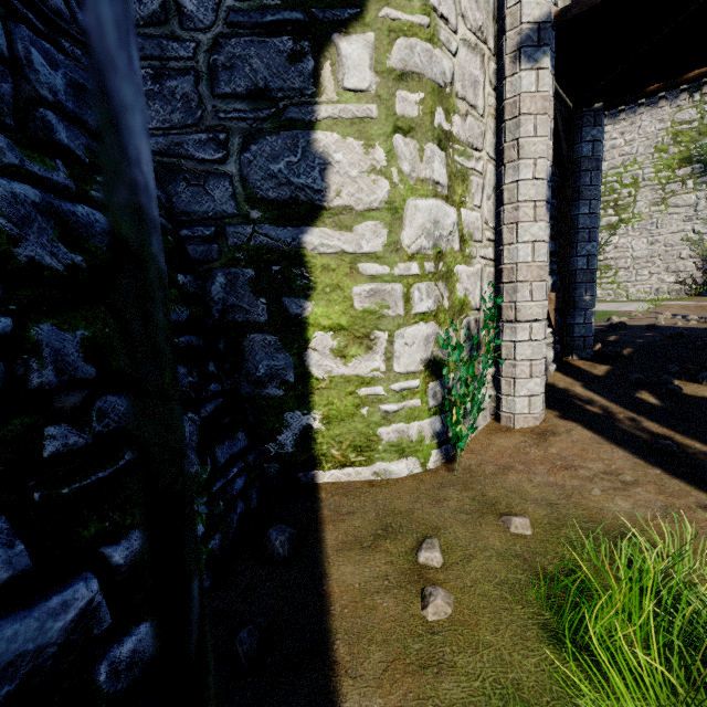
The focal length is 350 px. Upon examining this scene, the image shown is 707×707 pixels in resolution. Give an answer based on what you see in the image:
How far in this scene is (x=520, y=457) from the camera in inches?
162

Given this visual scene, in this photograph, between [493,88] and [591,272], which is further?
[591,272]

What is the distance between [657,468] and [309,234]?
14.0 ft

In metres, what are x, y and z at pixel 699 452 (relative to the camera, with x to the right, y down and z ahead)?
(3.76, 1.07, 3.84)

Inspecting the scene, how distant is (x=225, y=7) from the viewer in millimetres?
3201

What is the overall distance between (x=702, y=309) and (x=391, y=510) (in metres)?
22.8

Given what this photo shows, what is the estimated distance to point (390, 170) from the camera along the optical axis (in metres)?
3.43

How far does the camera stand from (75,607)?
1.64m

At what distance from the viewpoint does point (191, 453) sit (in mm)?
2676

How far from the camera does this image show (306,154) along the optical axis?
3.39 meters

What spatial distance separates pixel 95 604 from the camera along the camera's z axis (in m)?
1.73

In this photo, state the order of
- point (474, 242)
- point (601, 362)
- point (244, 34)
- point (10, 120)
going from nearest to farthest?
point (10, 120) < point (244, 34) < point (474, 242) < point (601, 362)

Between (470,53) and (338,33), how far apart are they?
5.57 feet

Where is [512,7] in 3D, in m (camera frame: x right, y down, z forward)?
(1.85, -4.05, 4.13)

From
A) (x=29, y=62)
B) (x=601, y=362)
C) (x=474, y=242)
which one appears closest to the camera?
(x=29, y=62)

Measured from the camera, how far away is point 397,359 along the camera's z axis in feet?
12.1

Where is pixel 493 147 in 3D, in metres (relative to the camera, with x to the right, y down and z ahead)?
(1.80, -2.66, 4.56)

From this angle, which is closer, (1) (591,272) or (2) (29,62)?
(2) (29,62)

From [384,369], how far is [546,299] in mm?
2554

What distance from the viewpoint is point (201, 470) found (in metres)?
2.79

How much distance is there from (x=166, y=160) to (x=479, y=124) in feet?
11.7

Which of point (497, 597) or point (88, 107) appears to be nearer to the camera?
point (497, 597)

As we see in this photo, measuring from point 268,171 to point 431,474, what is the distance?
3556mm
